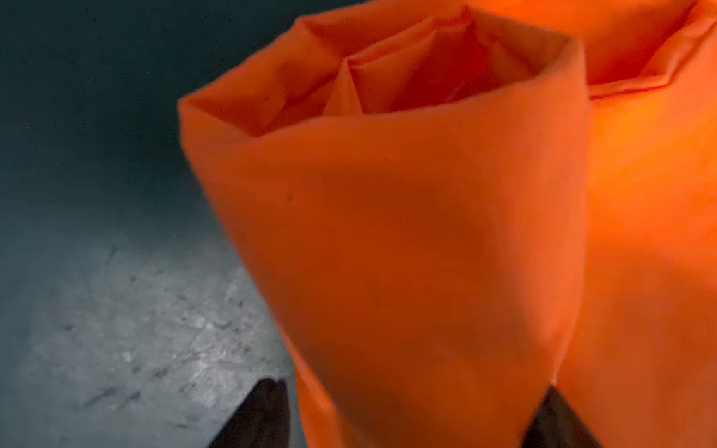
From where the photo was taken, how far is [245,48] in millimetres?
131

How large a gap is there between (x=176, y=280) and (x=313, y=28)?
0.078 meters

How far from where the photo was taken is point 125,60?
124mm

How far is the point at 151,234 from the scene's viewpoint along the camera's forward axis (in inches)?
5.51

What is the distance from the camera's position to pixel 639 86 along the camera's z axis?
0.148 m

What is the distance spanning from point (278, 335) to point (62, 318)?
5.8 centimetres

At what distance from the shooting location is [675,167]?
17.4 cm

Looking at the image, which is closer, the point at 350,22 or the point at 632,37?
the point at 350,22

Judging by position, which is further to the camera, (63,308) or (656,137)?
(656,137)

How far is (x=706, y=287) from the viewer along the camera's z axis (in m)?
0.196

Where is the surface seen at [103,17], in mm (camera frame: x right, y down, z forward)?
(-63, -49, 120)

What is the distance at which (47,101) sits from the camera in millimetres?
123

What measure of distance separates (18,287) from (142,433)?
0.174ft

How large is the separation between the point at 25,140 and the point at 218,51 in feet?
0.164

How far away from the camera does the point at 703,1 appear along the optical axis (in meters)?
0.153

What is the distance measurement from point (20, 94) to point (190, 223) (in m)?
0.050

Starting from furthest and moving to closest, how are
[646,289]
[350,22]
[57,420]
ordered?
1. [646,289]
2. [57,420]
3. [350,22]

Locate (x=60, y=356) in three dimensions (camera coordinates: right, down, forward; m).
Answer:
(-0.079, 0.031, 0.143)

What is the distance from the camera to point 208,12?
0.126 meters

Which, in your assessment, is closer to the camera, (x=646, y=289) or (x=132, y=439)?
(x=132, y=439)

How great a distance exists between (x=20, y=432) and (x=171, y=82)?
96 mm

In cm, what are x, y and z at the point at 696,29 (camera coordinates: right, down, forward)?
(12.2, -6.5, 15.0)

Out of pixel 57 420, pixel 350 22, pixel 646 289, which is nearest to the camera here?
pixel 350 22
